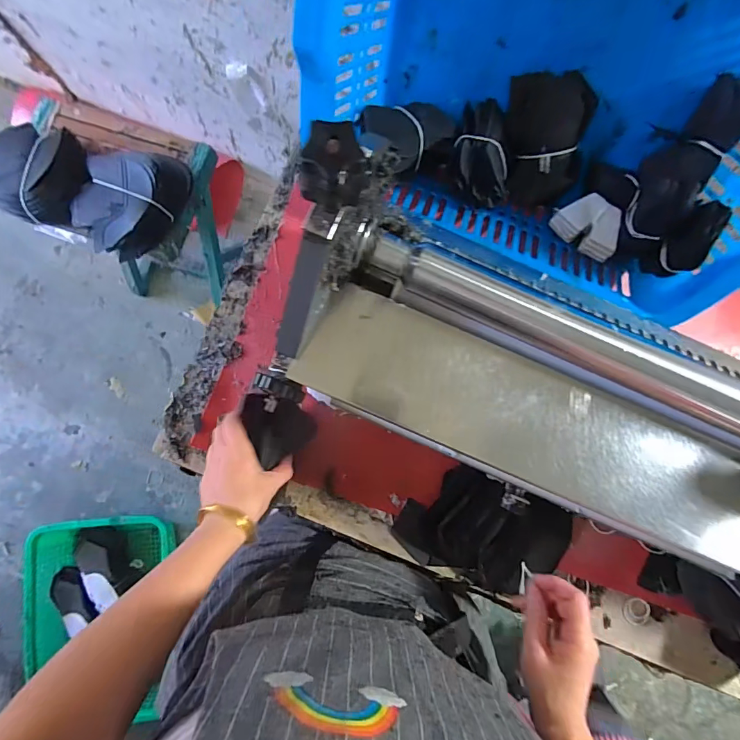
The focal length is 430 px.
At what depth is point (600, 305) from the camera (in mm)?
434

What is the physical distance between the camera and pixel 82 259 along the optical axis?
128.2 centimetres

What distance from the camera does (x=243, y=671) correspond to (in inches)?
8.27

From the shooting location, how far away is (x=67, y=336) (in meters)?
1.24

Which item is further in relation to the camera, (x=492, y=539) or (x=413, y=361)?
(x=492, y=539)

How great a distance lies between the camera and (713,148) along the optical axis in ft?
1.60

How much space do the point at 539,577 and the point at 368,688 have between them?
25.5 centimetres

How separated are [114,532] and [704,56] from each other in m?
1.55

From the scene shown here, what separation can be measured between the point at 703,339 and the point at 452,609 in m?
0.47

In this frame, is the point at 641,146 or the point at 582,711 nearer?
the point at 582,711

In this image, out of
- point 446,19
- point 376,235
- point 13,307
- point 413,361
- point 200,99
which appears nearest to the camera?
point 376,235

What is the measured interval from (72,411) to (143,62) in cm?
94.0

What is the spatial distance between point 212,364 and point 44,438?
1.03 metres

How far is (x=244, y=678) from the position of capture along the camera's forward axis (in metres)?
0.20

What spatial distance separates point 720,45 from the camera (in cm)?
46.7

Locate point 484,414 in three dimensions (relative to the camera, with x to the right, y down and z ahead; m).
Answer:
(0.101, 0.039, 0.377)

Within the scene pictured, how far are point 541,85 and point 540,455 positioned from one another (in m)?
0.45

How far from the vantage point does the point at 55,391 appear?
4.103 ft

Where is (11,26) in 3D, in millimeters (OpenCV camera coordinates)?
(-854, -820, 1021)

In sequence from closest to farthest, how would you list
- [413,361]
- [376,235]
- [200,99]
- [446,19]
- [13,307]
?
[376,235] → [413,361] → [446,19] → [200,99] → [13,307]

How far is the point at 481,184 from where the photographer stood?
0.51 m

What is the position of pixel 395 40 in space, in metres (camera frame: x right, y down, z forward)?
(0.032, -0.412, 0.535)

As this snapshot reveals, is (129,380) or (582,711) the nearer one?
(582,711)
